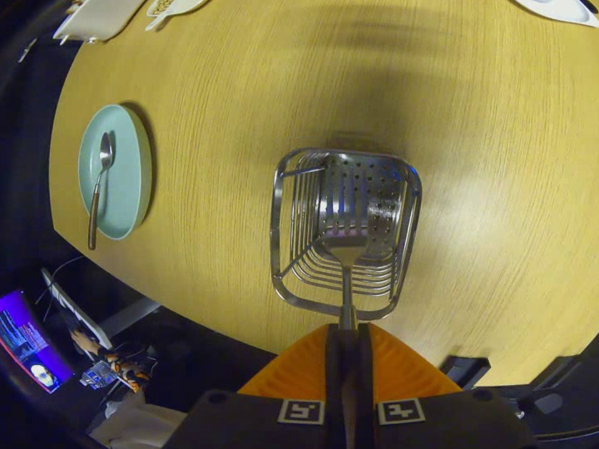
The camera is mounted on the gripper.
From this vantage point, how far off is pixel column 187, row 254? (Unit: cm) 32.1
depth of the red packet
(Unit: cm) not in the image
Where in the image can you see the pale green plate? column 131, row 170
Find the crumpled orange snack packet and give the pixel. no crumpled orange snack packet visible
